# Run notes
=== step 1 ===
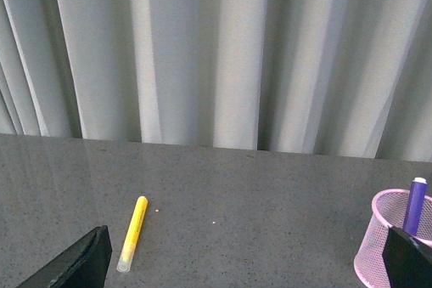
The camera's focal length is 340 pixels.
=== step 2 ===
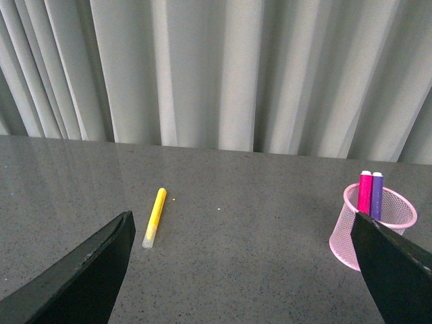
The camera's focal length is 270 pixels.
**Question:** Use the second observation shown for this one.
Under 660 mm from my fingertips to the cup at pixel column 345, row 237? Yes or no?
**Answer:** yes

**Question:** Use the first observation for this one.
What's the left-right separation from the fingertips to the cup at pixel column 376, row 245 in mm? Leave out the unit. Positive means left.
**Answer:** -172

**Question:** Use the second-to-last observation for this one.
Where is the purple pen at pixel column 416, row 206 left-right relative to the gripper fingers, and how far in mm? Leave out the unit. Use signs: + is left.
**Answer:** -219

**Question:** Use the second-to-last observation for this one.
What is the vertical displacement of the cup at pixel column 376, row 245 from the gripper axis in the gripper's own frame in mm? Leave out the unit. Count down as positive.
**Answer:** 189

